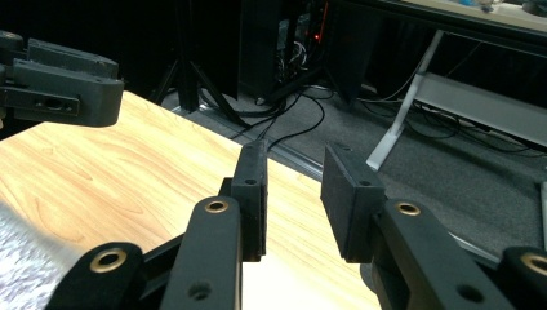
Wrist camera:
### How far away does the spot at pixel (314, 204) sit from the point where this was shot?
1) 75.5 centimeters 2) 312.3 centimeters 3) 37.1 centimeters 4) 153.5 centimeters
3

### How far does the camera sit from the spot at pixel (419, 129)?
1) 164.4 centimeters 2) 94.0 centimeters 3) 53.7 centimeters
1

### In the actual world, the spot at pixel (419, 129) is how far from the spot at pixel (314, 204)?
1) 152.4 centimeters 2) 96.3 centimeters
1

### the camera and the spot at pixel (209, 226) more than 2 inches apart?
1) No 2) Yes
2

